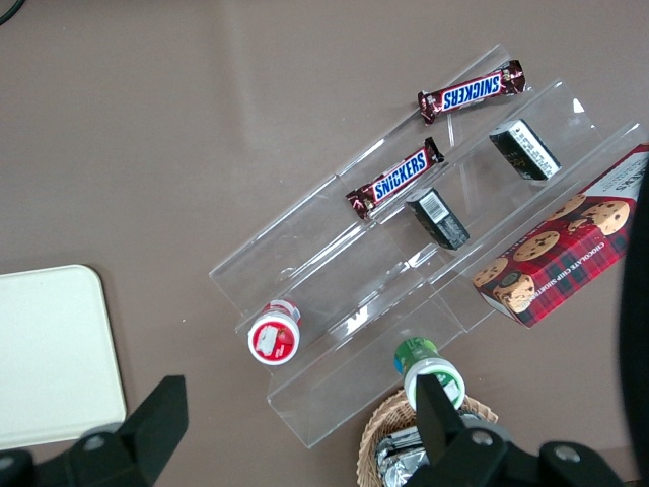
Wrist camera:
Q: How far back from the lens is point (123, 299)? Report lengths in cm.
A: Depth: 57.9 cm.
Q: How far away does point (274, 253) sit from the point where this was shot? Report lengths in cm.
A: I'd say 57.3 cm.
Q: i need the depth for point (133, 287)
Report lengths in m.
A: Its depth is about 0.577 m.
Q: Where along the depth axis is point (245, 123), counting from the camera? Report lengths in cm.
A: Point (245, 123) sits about 56.1 cm away.
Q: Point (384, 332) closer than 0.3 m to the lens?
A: No.
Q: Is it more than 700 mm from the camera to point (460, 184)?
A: No.
